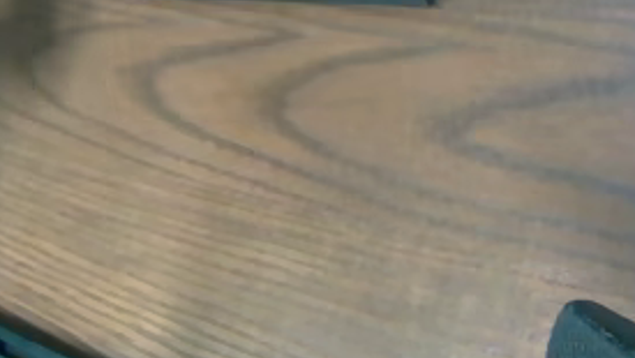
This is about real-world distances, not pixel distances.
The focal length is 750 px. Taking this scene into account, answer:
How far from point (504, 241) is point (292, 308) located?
10.0cm

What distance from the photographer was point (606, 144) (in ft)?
1.138

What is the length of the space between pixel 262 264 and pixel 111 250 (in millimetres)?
94

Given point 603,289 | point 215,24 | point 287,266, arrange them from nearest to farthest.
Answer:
point 603,289, point 287,266, point 215,24

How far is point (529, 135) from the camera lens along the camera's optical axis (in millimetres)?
360

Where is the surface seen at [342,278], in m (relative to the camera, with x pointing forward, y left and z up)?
(0.365, -0.010, -0.045)

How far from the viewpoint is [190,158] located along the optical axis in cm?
42.2

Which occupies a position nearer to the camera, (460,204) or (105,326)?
(460,204)

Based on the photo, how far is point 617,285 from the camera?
32.5cm

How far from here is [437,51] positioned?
1.287 feet

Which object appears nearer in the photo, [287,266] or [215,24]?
[287,266]

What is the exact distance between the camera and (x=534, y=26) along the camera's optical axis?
379mm

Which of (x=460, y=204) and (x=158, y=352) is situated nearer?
(x=460, y=204)

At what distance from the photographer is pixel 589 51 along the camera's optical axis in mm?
364

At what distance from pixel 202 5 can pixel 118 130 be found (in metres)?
0.095

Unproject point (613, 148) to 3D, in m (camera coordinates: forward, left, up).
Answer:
(0.345, -0.122, 0.014)

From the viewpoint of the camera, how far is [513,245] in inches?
13.55

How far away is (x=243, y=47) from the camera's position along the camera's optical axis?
0.439m

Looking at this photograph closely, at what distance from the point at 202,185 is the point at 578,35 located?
0.200 m

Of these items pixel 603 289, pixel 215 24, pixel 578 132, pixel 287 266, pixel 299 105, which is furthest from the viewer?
pixel 215 24

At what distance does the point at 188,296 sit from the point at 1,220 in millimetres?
153

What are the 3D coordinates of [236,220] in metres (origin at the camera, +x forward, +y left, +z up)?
(0.396, 0.043, -0.021)

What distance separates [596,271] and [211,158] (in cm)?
19.5
